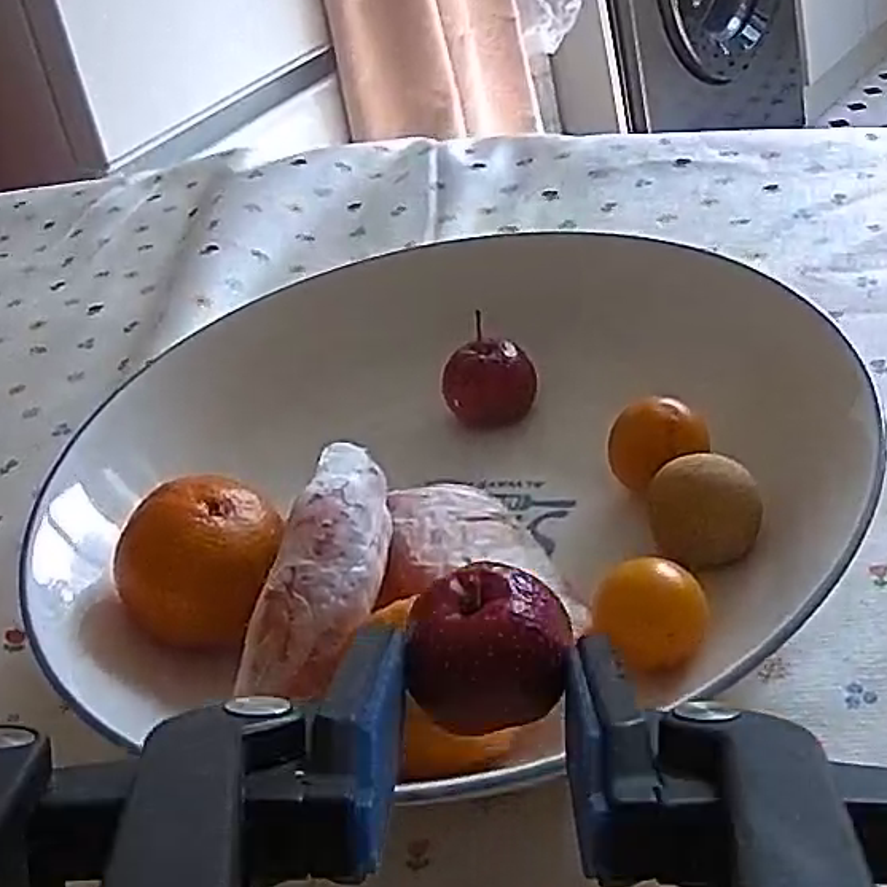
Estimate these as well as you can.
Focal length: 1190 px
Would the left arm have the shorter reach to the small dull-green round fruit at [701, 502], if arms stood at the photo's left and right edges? no
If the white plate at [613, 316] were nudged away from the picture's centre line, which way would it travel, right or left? right
